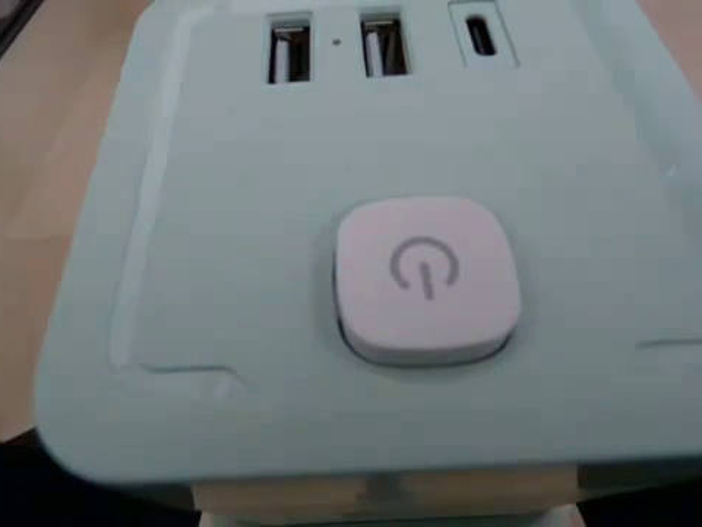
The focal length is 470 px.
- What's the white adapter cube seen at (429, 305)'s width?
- From the image, the width of the white adapter cube seen at (429, 305) is estimated at 20 millimetres.
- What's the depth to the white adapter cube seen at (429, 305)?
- The distance from the camera to the white adapter cube seen at (429, 305) is 52 millimetres.
